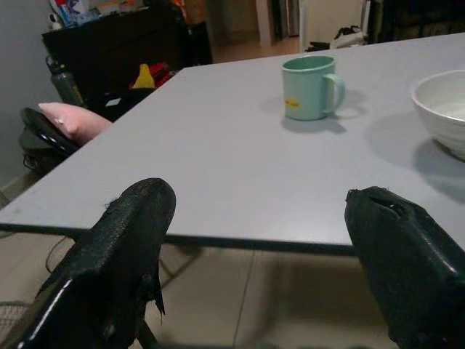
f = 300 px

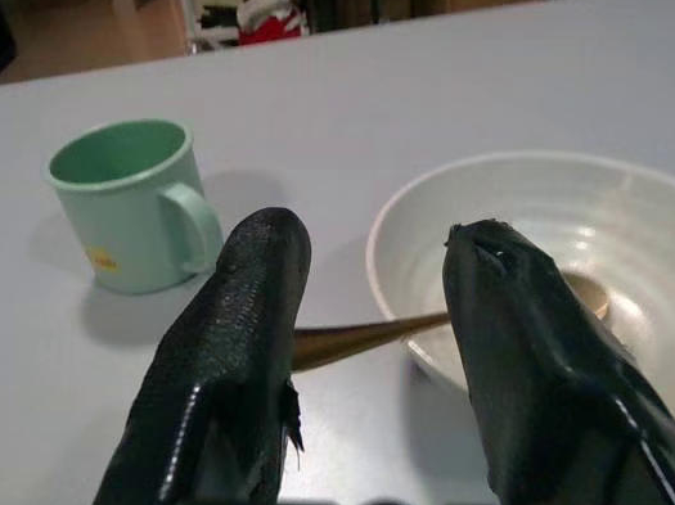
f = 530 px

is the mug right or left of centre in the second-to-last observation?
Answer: right
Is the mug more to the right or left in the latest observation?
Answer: left
